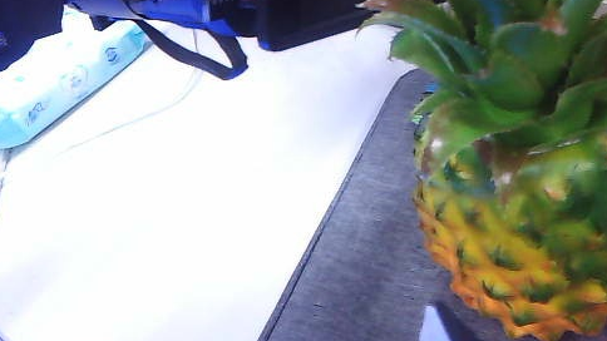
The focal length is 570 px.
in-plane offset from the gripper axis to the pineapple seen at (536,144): right by 10.6 cm / down by 4.3 cm
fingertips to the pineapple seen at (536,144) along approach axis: 10.6 cm
